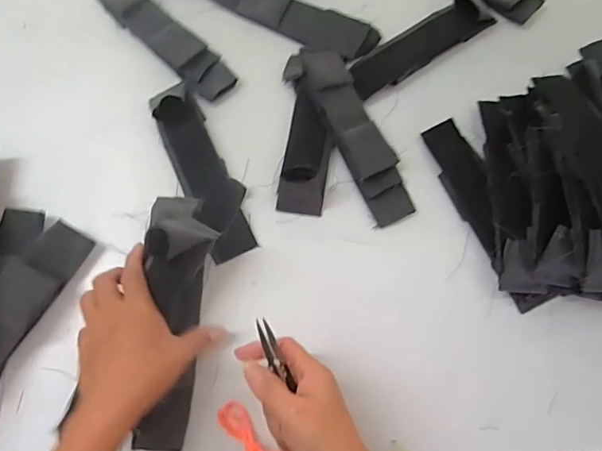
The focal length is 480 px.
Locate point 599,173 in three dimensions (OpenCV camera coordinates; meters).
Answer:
(0.256, -0.045, 0.407)

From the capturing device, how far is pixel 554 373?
0.431 m

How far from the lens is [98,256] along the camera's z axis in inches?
18.18

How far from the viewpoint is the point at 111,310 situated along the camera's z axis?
389 millimetres

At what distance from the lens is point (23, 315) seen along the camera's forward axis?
0.415 m

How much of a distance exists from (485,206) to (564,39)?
0.235m

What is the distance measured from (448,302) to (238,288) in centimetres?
19.8

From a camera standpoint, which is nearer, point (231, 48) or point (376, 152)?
point (376, 152)

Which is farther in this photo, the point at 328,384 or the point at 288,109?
the point at 288,109

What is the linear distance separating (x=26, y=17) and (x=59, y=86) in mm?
84

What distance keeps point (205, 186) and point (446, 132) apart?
254 mm

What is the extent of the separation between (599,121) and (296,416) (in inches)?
14.15

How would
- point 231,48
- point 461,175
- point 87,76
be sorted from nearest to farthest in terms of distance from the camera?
point 461,175 → point 231,48 → point 87,76

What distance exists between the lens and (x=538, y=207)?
43.2 centimetres

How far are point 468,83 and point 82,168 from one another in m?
0.486

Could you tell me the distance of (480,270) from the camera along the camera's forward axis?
0.452 meters

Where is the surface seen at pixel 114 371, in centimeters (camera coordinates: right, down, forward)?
(-13.0, 10.2, 34.2)

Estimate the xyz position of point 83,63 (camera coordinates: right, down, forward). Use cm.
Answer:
(-27.6, -20.5, 58.9)

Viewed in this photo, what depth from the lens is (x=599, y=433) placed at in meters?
0.414

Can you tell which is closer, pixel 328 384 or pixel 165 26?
pixel 328 384

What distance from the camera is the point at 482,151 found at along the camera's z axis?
0.482 meters

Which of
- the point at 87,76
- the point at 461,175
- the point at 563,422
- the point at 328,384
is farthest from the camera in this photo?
the point at 87,76

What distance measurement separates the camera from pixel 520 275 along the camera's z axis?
1.387 feet
